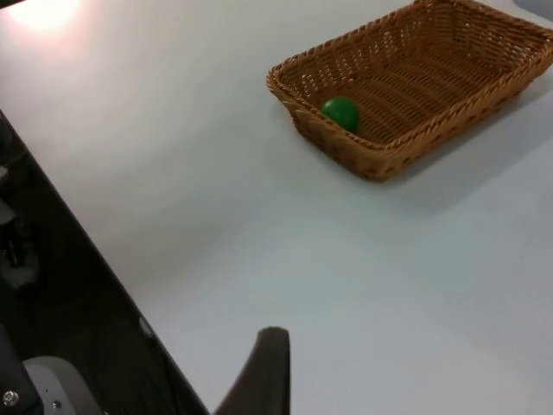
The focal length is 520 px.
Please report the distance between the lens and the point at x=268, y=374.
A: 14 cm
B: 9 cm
B

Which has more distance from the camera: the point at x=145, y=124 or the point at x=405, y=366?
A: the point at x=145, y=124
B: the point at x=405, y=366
A

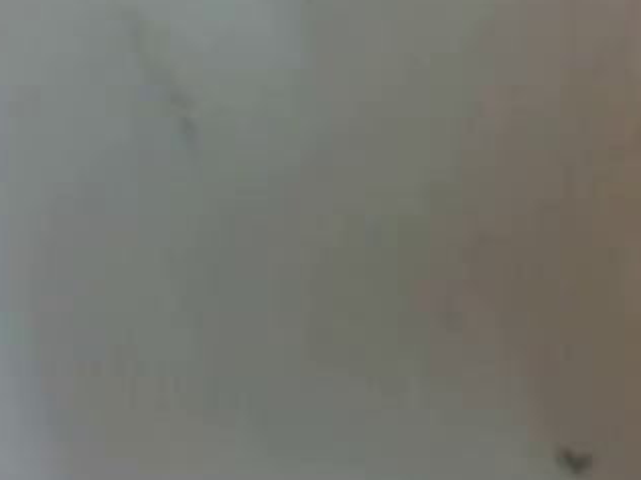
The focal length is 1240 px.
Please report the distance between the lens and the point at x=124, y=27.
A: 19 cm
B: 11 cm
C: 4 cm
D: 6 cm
B

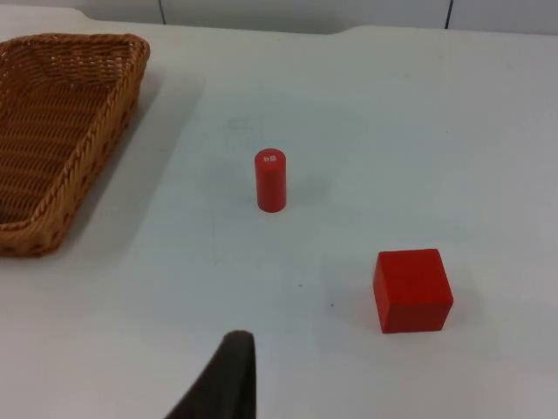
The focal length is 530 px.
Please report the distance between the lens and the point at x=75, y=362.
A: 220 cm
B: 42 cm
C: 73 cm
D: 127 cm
B

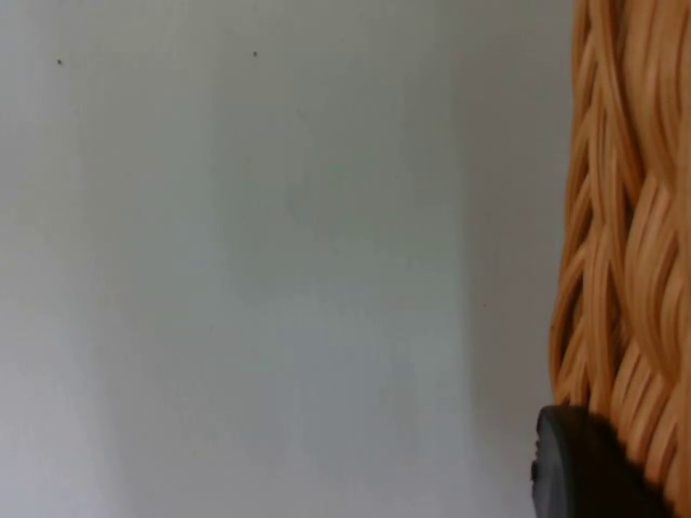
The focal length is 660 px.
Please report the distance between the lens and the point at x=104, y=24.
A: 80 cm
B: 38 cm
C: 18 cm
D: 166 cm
C

